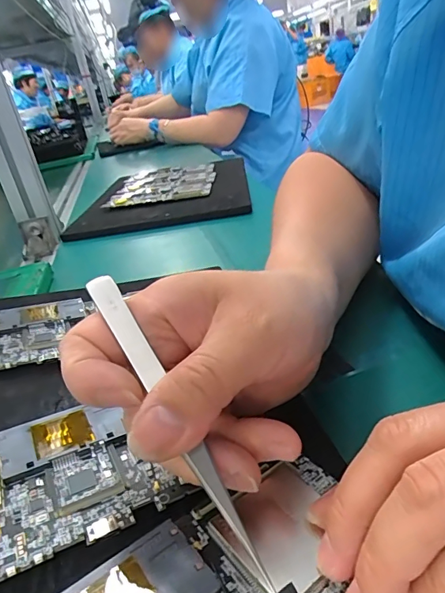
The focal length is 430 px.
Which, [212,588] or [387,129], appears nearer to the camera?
[212,588]

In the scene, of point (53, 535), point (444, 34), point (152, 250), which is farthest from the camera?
point (152, 250)

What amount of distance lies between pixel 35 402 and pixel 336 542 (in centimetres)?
17.3

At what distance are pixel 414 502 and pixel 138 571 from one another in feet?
0.30

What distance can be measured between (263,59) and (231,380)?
1.06 meters

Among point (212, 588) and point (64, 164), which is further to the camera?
point (64, 164)

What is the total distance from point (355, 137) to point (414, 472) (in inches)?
9.99

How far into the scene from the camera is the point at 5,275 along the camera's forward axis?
419 mm

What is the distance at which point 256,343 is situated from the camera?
153 mm

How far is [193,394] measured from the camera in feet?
0.46

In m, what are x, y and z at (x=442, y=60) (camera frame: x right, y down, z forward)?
(0.109, -0.116, 0.212)

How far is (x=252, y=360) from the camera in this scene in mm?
151

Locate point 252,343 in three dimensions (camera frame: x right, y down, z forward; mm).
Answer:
(11, 17, 153)

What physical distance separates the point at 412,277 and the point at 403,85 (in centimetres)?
10.4

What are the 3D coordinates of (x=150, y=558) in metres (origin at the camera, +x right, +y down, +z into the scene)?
(-0.025, 0.090, 0.147)

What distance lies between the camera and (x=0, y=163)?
0.52 meters

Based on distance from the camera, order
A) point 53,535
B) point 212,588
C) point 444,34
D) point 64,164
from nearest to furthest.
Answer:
point 212,588 < point 53,535 < point 444,34 < point 64,164

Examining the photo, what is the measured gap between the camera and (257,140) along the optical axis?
1.15 metres

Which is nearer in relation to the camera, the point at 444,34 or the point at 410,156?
the point at 444,34

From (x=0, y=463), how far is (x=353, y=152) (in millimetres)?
293

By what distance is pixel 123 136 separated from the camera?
3.771 ft

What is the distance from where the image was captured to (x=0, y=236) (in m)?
1.27

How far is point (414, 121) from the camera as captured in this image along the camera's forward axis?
23.8cm
